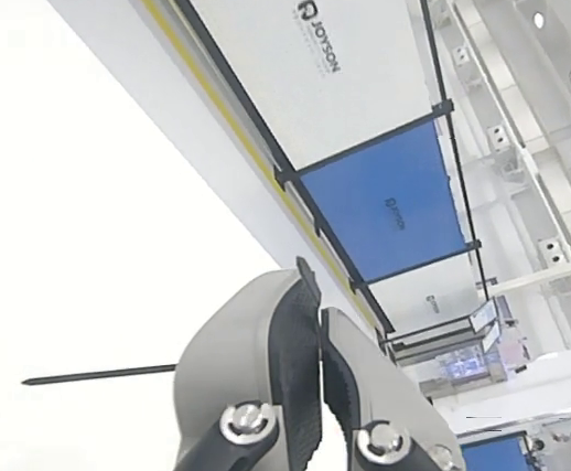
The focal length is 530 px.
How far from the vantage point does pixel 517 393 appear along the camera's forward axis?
155.38 inches

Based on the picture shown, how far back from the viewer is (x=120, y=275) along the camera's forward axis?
0.369 metres

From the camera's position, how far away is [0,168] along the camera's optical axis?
0.307 m

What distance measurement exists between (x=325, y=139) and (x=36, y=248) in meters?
2.492

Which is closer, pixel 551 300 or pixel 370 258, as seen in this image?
pixel 370 258

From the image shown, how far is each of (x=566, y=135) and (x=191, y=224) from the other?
6.639 metres

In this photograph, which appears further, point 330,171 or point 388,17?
point 330,171

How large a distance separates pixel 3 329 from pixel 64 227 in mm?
90

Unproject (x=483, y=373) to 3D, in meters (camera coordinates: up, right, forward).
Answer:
(-1.237, 1.781, 4.184)

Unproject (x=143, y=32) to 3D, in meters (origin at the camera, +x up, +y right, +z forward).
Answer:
(0.726, -0.512, 1.992)

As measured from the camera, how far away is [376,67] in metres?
2.425

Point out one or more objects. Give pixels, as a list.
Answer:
- zip tie (99, 374)

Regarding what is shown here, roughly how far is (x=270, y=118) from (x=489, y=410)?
3106 millimetres

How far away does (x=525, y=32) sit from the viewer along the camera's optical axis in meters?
6.645

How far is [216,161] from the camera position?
2163 mm

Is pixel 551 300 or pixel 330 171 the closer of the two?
pixel 330 171

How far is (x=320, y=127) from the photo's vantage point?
2.666 metres

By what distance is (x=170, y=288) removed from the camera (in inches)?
16.62
